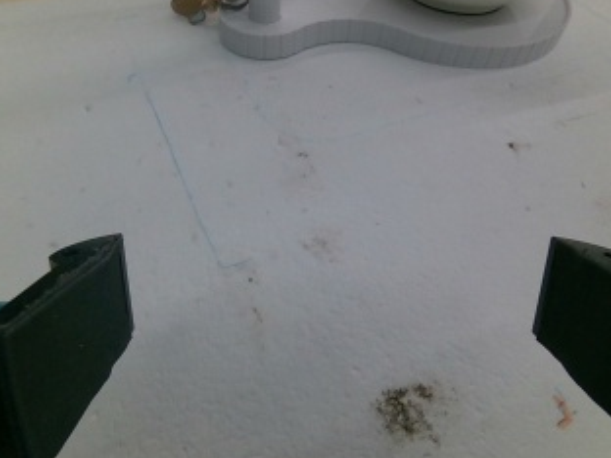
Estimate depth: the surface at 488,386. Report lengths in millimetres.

157 mm.

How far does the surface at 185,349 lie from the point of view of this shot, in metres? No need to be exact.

0.16 m.

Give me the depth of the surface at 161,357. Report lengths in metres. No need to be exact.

0.15 m.

